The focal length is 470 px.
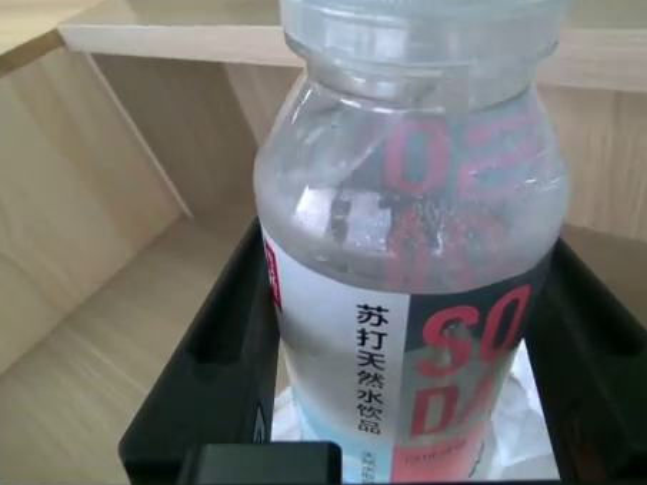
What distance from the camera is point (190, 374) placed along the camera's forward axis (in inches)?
3.18

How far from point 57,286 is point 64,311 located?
0.03m

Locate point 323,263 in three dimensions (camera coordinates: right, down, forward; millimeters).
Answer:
(0, 4, 79)

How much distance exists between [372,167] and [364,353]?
0.04m

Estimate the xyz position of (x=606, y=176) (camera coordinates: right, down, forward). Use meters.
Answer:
(0.240, -0.057, 0.380)

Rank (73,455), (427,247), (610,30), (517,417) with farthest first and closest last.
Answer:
(73,455), (517,417), (610,30), (427,247)

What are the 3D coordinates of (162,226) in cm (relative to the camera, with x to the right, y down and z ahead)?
(-20.7, -2.1, 61.2)

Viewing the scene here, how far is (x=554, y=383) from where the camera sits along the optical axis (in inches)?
3.50

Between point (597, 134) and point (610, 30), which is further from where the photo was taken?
point (597, 134)

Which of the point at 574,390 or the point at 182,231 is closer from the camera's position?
the point at 574,390

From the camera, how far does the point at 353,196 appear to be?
0.244 feet

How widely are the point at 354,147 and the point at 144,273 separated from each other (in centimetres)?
54.7

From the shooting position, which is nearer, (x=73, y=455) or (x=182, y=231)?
(x=73, y=455)

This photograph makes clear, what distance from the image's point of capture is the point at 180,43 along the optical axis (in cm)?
35.4

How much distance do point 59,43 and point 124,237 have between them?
22.0 cm

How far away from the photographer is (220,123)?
613 millimetres

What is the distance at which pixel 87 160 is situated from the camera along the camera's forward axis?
0.53 meters

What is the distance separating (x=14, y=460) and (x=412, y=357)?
19.41 inches

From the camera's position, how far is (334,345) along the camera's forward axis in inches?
3.53

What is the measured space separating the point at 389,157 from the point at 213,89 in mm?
569

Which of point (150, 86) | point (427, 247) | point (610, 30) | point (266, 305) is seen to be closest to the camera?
point (427, 247)

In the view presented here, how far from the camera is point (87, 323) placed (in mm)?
540

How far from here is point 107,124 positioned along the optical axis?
1.740 ft
